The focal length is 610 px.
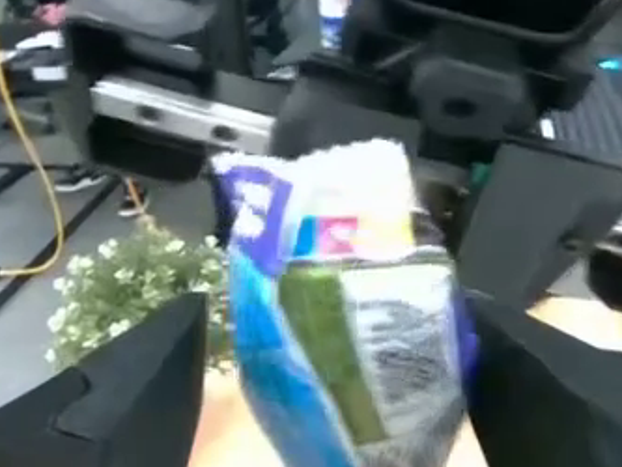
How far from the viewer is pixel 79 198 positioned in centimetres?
298.8

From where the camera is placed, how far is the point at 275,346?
0.082 m

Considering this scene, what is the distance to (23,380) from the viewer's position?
191.0 centimetres

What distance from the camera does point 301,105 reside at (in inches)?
5.53

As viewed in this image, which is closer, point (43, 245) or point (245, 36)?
point (245, 36)

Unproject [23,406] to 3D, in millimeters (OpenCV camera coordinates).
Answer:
(-31, 19, 63)

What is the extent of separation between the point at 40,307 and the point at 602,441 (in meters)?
2.425

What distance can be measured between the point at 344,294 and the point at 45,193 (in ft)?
10.777

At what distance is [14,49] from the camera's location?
7.148 feet

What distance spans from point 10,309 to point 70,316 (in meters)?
1.900

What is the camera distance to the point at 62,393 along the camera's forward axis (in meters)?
0.066

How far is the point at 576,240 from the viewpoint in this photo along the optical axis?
14.4 cm

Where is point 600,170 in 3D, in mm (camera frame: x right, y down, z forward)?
(63, -14, 138)

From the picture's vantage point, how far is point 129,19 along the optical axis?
138 millimetres

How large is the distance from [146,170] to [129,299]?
40.3cm

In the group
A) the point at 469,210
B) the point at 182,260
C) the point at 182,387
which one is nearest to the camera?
the point at 182,387

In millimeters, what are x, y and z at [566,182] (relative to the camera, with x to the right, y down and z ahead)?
(56, -11, 137)

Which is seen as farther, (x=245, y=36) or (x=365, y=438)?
(x=245, y=36)

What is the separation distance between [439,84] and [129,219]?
2.789 meters

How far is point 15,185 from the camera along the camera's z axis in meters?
3.125

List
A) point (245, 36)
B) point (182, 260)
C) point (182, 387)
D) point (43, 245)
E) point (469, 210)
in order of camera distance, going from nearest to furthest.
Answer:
point (182, 387) < point (469, 210) < point (182, 260) < point (245, 36) < point (43, 245)

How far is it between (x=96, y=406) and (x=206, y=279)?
53.2 centimetres

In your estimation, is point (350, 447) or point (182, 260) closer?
point (350, 447)
